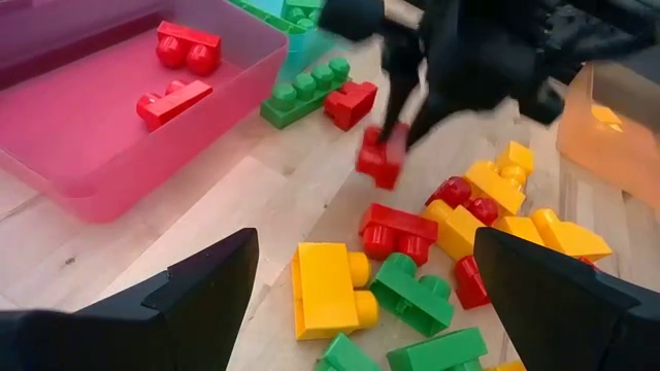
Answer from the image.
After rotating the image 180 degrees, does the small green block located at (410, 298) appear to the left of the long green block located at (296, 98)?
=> yes
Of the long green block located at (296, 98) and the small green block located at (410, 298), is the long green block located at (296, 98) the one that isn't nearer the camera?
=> yes
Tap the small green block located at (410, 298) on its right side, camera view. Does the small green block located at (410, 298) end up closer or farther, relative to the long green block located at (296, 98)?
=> closer
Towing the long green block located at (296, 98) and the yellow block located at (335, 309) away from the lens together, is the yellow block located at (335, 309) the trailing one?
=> yes
